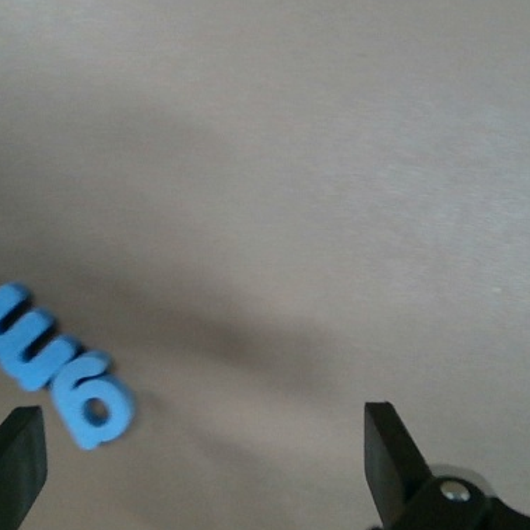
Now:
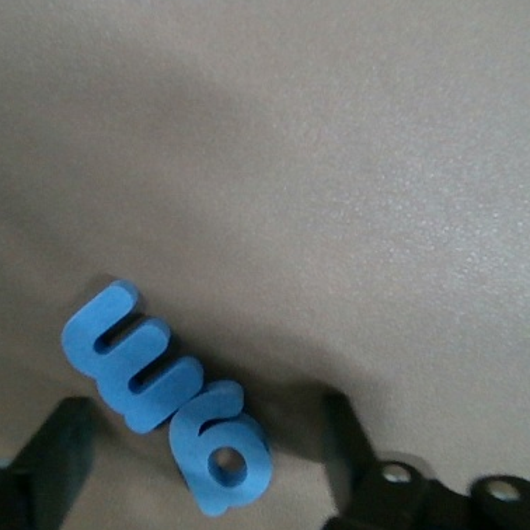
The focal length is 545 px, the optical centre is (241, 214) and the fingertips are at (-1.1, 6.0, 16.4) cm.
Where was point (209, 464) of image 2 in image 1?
[82, 411]
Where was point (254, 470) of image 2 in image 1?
[117, 413]
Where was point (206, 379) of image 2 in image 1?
[78, 348]
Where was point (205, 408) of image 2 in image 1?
[77, 370]
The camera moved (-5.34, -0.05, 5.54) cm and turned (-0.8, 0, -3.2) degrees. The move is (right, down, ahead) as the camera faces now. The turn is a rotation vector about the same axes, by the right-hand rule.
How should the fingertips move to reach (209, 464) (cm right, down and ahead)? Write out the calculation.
Same point in image 1: (82, 411)
Lens distortion: small
With the camera's turn undone = (82, 411) rotated by (0.8, 0, 3.2) degrees = (72, 393)
Shift in x = 72 - 209 = -137 px
Pixels from centre = 72 - 241 = -169 px
Depth = (focal length * move right - pixels from centre * move ahead) / shift = (545 * (-5.34) - (-169) * 5.54) / (-137) = (-2910.3 - (-936.26)) / (-137) = -1974.04 / (-137) = 14.4 cm
Right of the camera = (x - centre x) * depth / focal length = (209 - 241) * 14.4 / 545 = -0.8 cm
Down from the camera = (y - centre y) * depth / focal length = (464 - 214) * 14.4 / 545 = 6.6 cm
Offset = (right, down, depth) - fingertips = (-0.8, 6.6, 14.4) - (-1.1, 6.0, 16.4) = (0.3, 0.6, -2.0) cm
If I closed now, would that point be between the fingertips? yes
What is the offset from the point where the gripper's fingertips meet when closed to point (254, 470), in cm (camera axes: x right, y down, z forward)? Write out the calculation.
Same point in image 1: (117, 413)
Lens distortion: small
With the camera's turn undone = (117, 413) rotated by (0.8, 0, 3.2) degrees = (107, 397)
Shift in x = 107 - 254 = -147 px
Pixels from centre = 107 - 241 = -134 px
Depth = (focal length * move right - pixels from centre * move ahead) / shift = (545 * (-5.34) - (-134) * 5.54) / (-147) = (-2910.3 - (-742.36)) / (-147) = -2167.94 / (-147) = 14.7 cm
Right of the camera = (x - centre x) * depth / focal length = (254 - 241) * 14.7 / 545 = 0.4 cm
Down from the camera = (y - centre y) * depth / focal length = (470 - 214) * 14.7 / 545 = 6.9 cm
Offset = (right, down, depth) - fingertips = (0.4, 6.9, 14.7) - (-1.1, 6.0, 16.4) = (1.5, 0.9, -1.7) cm
If I closed now, would that point be between the fingertips? yes
